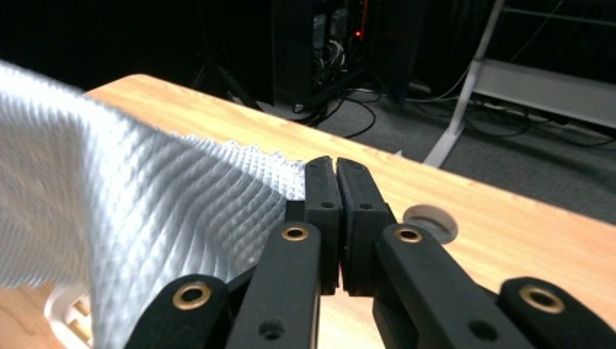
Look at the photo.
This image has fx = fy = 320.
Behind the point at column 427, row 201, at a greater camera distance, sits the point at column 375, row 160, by 5.1 cm.
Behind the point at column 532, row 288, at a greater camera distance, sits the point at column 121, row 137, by 5.5 cm.
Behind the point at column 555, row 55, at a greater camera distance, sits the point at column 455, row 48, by 23.4 cm.
